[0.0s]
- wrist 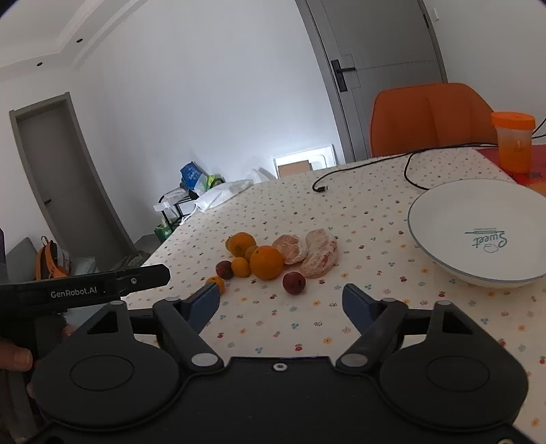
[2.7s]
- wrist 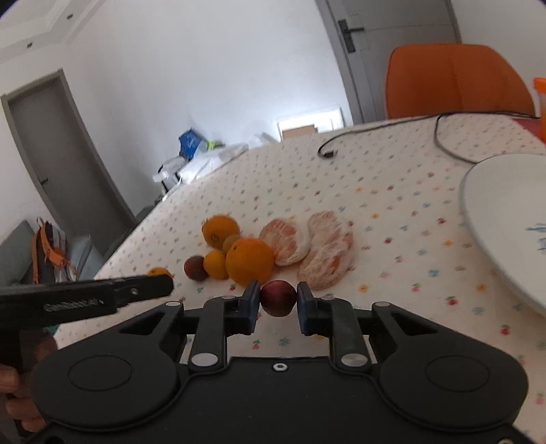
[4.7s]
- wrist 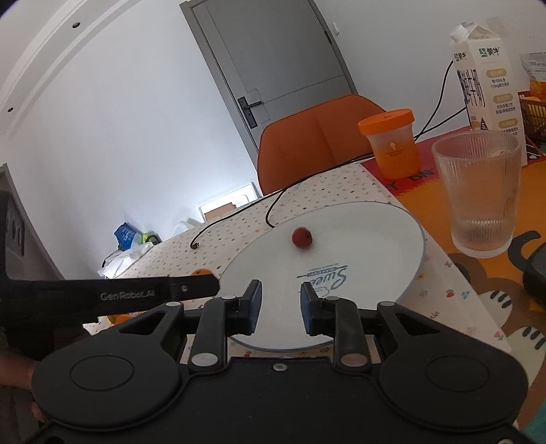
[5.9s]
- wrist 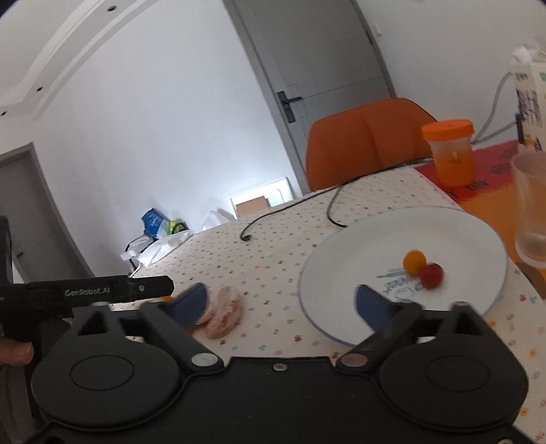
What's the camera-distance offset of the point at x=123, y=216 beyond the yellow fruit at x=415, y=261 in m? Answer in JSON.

{"answer_m": 1.89}

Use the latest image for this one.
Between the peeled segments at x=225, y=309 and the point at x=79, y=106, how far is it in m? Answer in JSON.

{"answer_m": 2.67}

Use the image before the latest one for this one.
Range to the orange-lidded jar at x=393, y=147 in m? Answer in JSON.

{"answer_m": 0.38}

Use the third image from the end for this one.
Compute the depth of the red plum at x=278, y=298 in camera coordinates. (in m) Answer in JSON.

{"answer_m": 0.12}

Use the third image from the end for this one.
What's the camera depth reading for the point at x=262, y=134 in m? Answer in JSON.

{"answer_m": 1.81}

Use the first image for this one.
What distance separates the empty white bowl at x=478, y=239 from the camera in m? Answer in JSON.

{"answer_m": 0.23}

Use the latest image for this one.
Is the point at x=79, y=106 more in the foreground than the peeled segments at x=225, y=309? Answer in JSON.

{"answer": false}

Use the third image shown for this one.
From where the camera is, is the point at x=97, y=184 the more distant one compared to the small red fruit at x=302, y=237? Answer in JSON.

{"answer": true}

